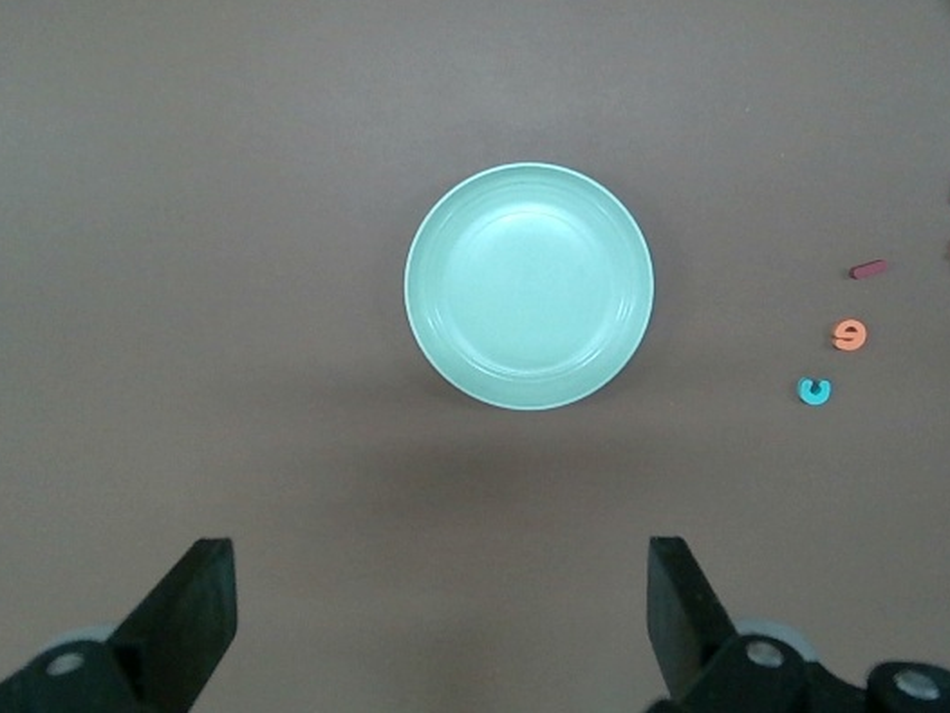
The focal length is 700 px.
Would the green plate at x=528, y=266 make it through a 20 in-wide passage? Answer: Yes.
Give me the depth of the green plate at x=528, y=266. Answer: 57.0 cm.
